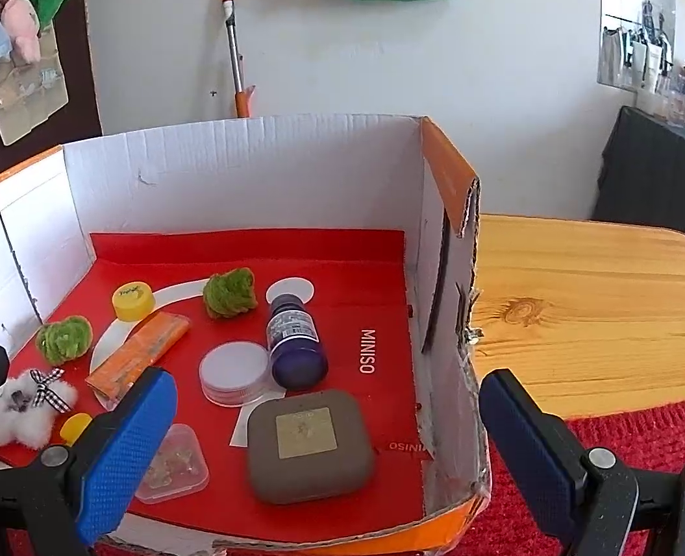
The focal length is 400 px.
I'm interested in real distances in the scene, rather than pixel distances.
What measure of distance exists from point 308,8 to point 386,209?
3.343 feet

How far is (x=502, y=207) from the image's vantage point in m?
1.22

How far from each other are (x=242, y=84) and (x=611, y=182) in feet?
3.81

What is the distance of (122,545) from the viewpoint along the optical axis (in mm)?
83

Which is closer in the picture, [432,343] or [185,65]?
[432,343]

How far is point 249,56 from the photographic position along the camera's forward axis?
1.07 meters

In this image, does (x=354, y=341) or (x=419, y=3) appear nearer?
(x=354, y=341)

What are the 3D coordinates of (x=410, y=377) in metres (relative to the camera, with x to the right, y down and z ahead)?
(0.035, 0.051, 0.198)

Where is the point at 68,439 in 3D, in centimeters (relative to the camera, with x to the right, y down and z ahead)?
(-12.1, 7.4, 13.9)

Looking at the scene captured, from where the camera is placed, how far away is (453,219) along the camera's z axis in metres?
0.14

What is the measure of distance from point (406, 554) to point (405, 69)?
1.16 meters

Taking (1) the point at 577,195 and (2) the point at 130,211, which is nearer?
(2) the point at 130,211

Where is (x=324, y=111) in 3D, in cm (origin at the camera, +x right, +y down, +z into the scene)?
(-5.0, -50.6, 114.5)

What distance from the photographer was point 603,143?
102.1 centimetres

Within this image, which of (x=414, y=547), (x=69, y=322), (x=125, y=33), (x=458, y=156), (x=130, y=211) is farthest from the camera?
(x=125, y=33)

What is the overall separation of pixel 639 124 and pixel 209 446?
120.9 centimetres

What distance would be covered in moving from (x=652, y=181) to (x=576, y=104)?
349mm

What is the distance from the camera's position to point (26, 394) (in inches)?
6.24

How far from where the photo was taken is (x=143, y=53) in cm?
110.2

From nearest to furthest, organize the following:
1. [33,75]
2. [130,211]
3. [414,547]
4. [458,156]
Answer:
[414,547], [458,156], [130,211], [33,75]

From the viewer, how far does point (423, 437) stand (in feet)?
0.54

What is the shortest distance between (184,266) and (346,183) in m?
0.14

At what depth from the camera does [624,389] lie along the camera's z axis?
0.18 metres
